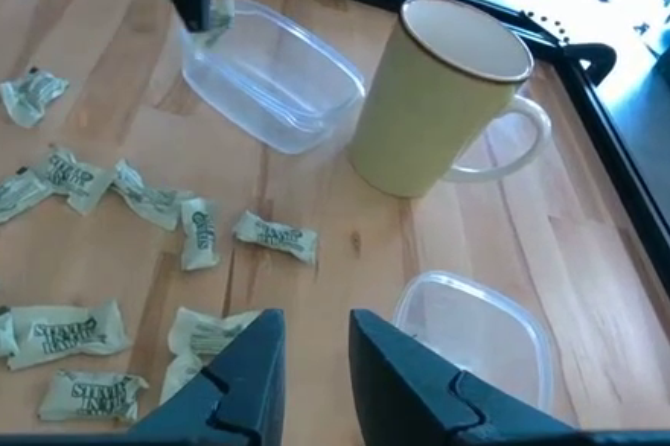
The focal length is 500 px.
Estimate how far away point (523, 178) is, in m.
0.449
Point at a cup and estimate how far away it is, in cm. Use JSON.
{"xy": [457, 63], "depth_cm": 29.4}
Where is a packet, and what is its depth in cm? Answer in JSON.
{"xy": [89, 393], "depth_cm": 23.3}
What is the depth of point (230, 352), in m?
0.083
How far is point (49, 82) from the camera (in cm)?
35.6
